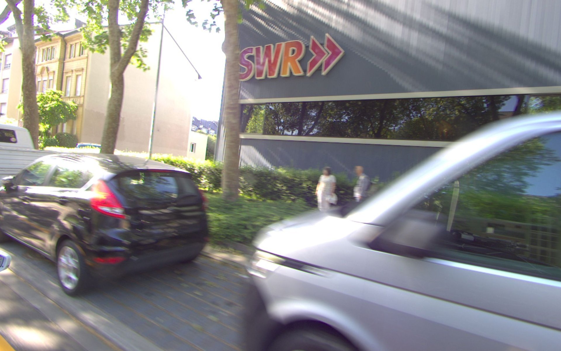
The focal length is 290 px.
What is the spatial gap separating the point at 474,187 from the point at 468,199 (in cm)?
6

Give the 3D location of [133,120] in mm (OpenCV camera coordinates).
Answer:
(-15603, -6384, 30432)

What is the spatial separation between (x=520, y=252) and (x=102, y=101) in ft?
107

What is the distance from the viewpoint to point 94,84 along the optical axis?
26812 mm

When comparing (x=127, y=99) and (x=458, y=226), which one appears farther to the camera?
(x=127, y=99)

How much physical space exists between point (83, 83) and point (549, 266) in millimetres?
33084

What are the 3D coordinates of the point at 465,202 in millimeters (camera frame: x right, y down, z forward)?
(823, 83, 1293)

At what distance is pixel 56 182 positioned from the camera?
364 cm

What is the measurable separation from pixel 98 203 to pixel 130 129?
31105 mm

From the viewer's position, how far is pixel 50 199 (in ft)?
10.4

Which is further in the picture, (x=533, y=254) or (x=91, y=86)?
(x=91, y=86)

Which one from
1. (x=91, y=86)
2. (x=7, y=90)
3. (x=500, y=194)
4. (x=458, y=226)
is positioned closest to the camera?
(x=500, y=194)

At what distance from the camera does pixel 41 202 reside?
11.0ft

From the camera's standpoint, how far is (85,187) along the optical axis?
10.2 feet

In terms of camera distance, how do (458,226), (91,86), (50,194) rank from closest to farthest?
1. (458,226)
2. (50,194)
3. (91,86)

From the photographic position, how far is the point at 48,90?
2560cm

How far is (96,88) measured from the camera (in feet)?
88.6

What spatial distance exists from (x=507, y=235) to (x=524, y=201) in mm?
1656

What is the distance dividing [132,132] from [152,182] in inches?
1221

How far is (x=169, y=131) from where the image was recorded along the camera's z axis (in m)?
34.4

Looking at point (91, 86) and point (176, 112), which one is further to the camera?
point (176, 112)

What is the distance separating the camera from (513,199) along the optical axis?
1.20 m

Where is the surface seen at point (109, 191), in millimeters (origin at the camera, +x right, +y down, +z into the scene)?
(-1801, 80, 3017)
